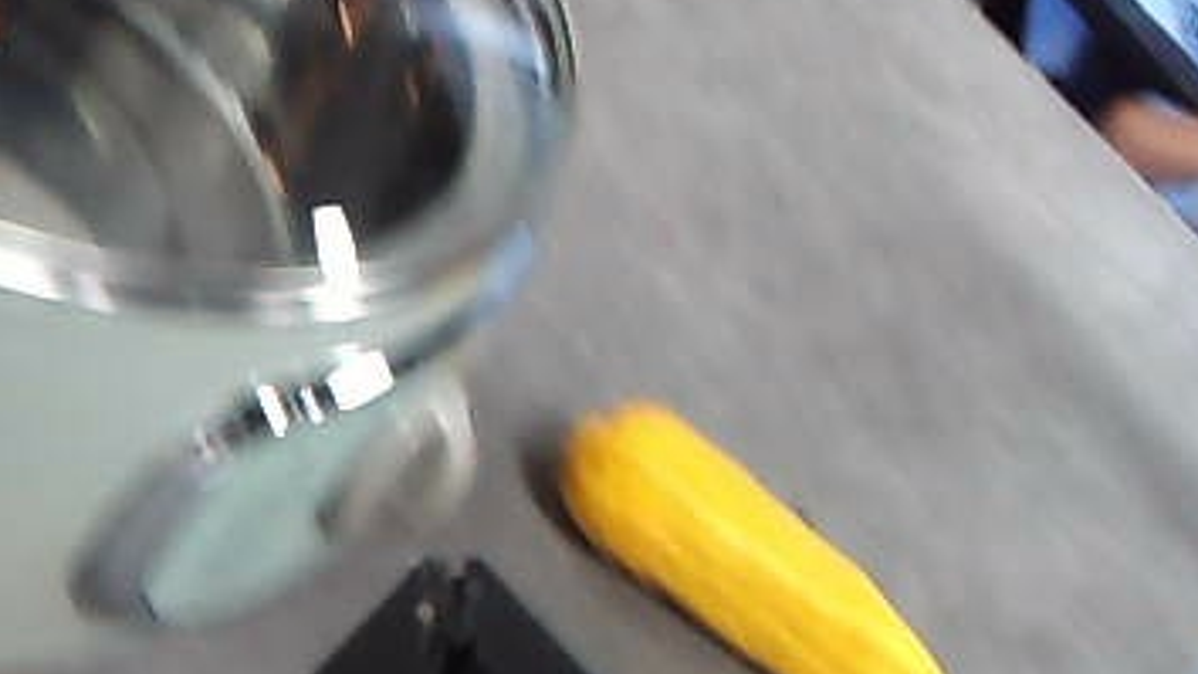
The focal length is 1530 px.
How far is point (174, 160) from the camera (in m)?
0.414
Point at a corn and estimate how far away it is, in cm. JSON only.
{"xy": [661, 496], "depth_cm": 43.9}
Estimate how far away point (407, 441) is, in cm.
28.7
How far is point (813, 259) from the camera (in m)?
0.637
